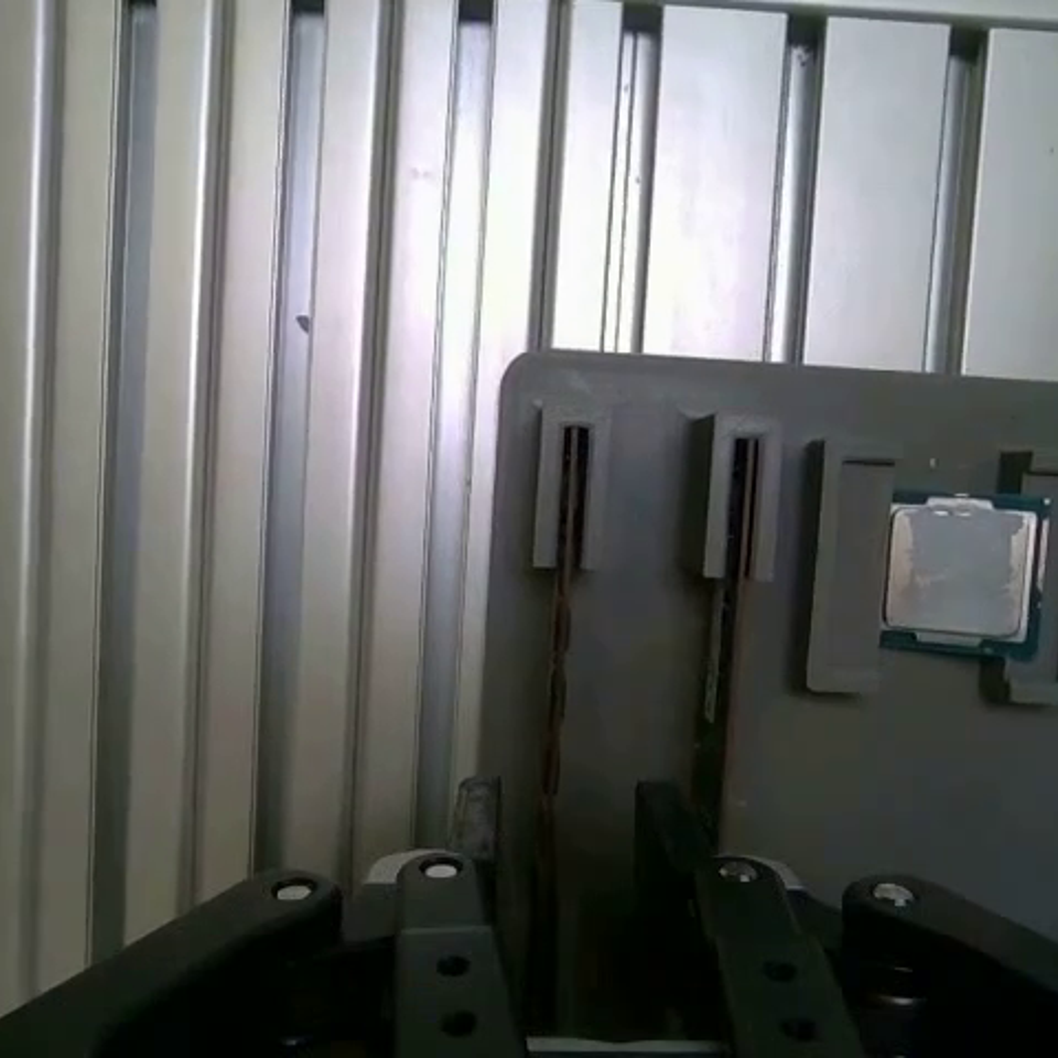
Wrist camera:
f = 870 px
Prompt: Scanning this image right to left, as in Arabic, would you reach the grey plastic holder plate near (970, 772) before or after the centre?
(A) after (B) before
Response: (B)

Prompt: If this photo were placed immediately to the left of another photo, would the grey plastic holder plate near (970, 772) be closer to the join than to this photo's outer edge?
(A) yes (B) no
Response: (A)

